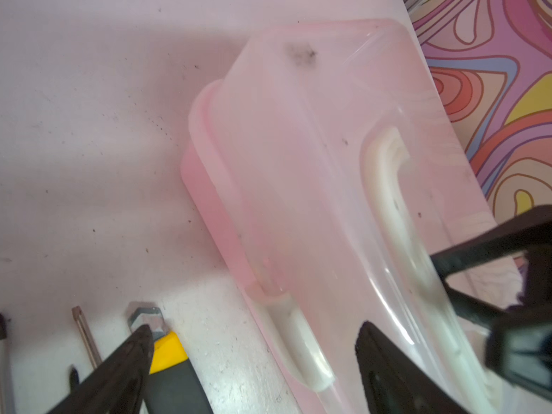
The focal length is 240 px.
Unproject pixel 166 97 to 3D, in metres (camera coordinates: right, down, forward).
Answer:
(-0.094, -0.088, 0.192)

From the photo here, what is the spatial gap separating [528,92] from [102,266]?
0.739 m

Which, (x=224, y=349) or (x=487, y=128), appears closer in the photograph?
(x=224, y=349)

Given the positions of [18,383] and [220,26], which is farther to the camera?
[220,26]

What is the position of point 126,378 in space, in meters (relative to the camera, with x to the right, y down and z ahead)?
(-0.048, 0.051, 0.072)

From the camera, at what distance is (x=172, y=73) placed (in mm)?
200

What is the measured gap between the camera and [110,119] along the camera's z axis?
16.3cm

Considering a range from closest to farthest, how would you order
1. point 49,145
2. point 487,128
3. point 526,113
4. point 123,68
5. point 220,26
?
1. point 49,145
2. point 123,68
3. point 220,26
4. point 526,113
5. point 487,128

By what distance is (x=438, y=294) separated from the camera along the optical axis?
0.352 ft

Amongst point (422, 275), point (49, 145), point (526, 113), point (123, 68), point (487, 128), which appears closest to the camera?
point (422, 275)

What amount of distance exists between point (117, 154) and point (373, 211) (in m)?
0.170

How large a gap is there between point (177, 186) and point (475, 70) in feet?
2.244

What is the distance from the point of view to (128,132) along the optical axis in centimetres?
16.8

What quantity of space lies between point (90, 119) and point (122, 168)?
0.039 metres

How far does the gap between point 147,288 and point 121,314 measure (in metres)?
0.020

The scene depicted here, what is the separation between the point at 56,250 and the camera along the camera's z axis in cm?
13.1

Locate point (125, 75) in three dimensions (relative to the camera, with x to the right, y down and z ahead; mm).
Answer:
(-120, -98, 176)

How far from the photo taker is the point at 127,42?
183mm

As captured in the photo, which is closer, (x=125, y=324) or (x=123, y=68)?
(x=125, y=324)

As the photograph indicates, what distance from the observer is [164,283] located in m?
0.161

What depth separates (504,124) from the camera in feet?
1.762

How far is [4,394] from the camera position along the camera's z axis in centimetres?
10.8

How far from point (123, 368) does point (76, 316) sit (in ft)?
0.310
